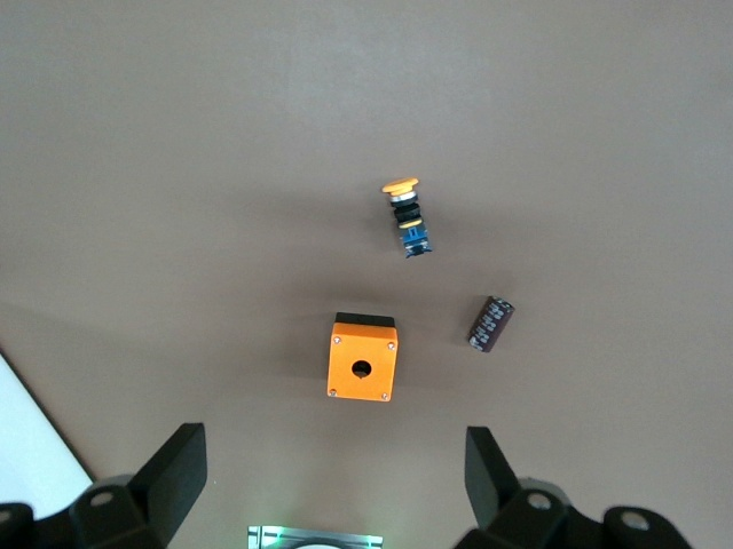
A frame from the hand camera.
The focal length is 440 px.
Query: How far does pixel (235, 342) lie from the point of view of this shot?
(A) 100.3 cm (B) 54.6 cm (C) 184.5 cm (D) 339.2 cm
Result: B
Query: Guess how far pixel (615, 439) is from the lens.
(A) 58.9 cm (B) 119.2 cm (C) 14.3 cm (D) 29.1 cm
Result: A
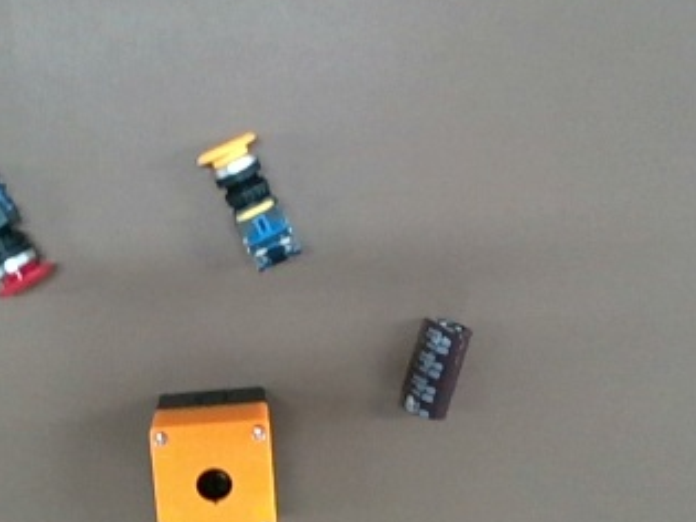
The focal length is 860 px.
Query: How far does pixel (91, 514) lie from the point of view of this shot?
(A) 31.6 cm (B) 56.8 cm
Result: B
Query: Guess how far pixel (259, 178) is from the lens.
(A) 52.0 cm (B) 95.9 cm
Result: A
